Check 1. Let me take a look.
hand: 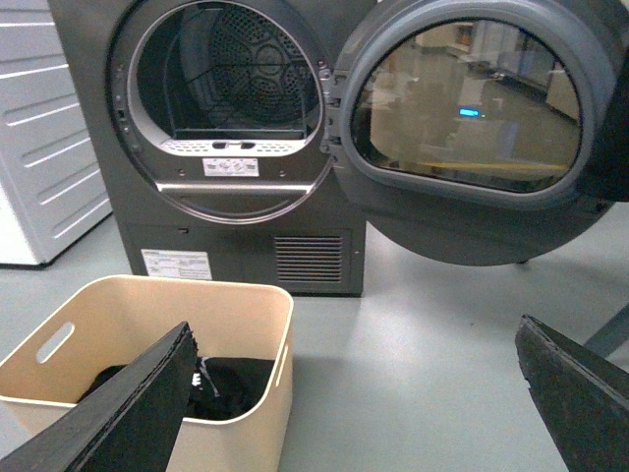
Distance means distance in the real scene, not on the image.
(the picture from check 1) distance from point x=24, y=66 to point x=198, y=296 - 87.3 centimeters
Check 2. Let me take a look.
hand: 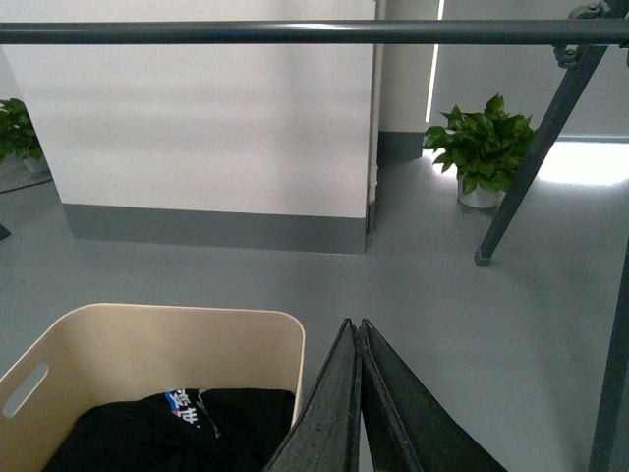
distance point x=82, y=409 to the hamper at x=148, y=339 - 14.9 centimeters
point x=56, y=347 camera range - 55.4 centimeters
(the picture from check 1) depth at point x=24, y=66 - 103.5 centimeters
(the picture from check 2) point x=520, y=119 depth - 125.2 centimeters
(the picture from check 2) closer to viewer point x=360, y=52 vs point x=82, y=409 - Point x=82, y=409
